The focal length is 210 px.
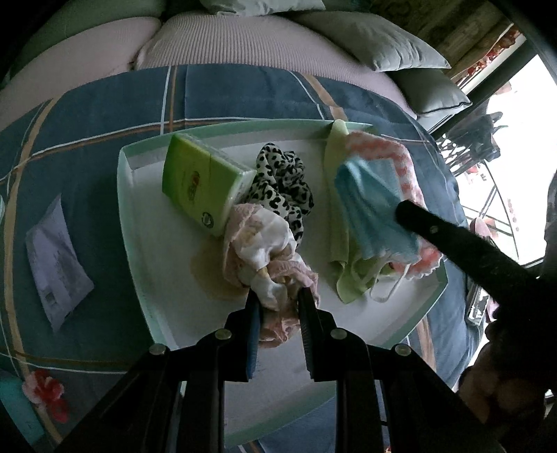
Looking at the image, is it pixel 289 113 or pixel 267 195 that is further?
pixel 289 113

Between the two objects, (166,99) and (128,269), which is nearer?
(128,269)

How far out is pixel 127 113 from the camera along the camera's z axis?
16.3 cm

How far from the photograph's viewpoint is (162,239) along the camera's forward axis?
0.146 metres

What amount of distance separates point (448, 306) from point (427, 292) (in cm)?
7.6

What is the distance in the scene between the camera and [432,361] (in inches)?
7.67

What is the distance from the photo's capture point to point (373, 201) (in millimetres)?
147

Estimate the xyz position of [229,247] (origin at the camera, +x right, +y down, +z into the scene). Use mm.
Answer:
(-27, 4, 118)

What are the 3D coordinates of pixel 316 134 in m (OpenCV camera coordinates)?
(0.044, -0.121, 0.222)

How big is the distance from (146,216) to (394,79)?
80.1 cm

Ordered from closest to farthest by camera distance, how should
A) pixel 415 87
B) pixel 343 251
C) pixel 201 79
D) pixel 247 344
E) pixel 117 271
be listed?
pixel 247 344
pixel 117 271
pixel 343 251
pixel 201 79
pixel 415 87

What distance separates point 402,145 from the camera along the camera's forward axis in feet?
0.588

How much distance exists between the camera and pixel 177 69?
0.208 meters

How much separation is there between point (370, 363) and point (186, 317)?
0.125 m

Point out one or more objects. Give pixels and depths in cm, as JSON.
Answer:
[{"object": "pale green rectangular tray", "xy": [125, 195], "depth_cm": 12.7}]

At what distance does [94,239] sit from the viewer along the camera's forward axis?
12.5 centimetres

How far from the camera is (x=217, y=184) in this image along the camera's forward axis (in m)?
0.121

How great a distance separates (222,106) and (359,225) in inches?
7.72
